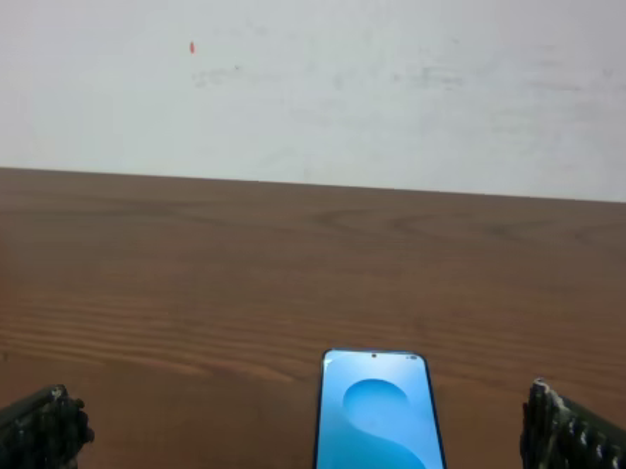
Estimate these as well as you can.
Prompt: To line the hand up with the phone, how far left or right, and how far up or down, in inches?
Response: right 1.7 inches / down 5.8 inches

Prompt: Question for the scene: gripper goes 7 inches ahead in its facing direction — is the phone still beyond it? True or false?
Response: false

